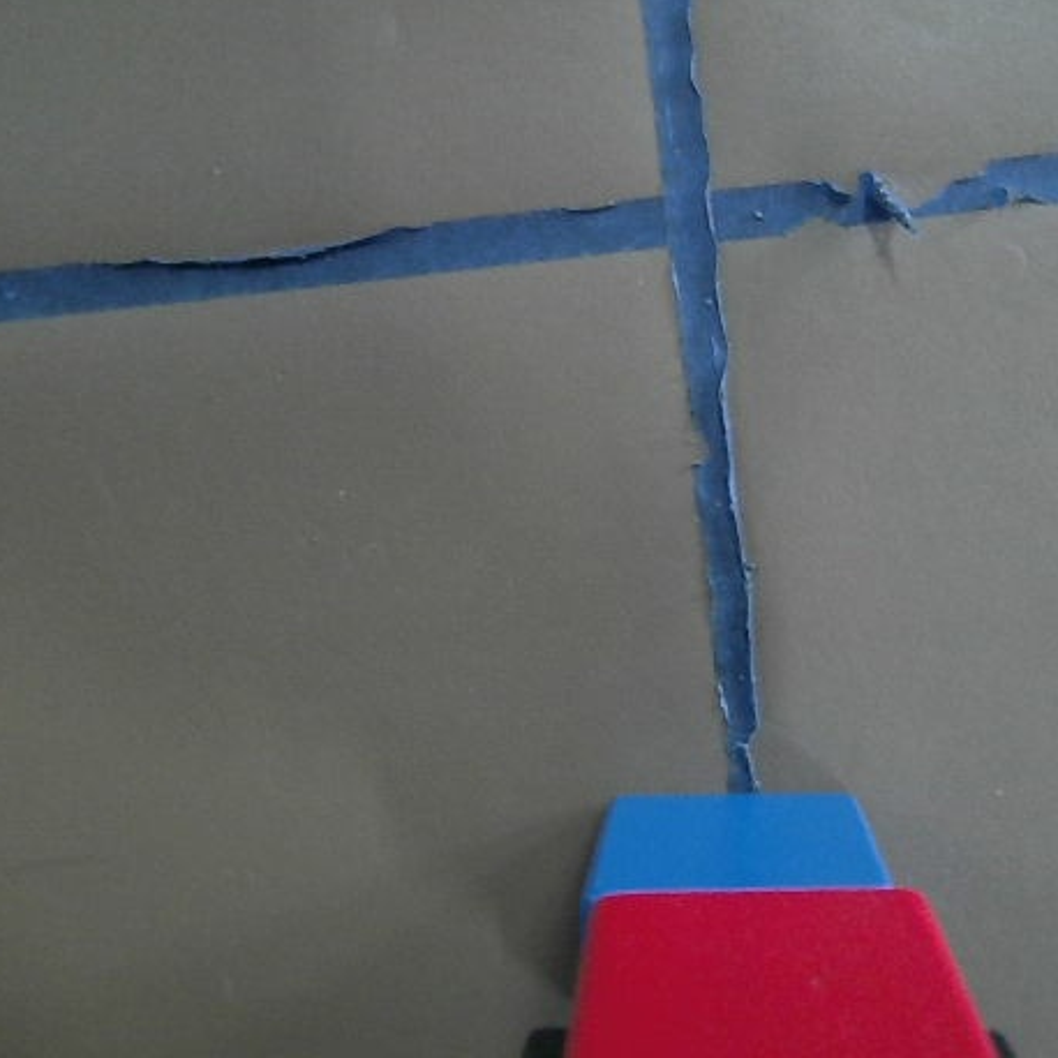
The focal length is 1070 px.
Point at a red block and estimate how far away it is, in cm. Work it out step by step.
Pixel: (821, 971)
Opposite edges: (580, 973), (959, 973)
Apparent size = 959 - 580 = 379 px
Real size ≈ 4.9 cm
Distance = focal length · real size / apparent size = 1070 · 4.9 / 379 = 13.8 cm
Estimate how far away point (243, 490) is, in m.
0.213
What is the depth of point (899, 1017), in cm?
13.1
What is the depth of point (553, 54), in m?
0.209
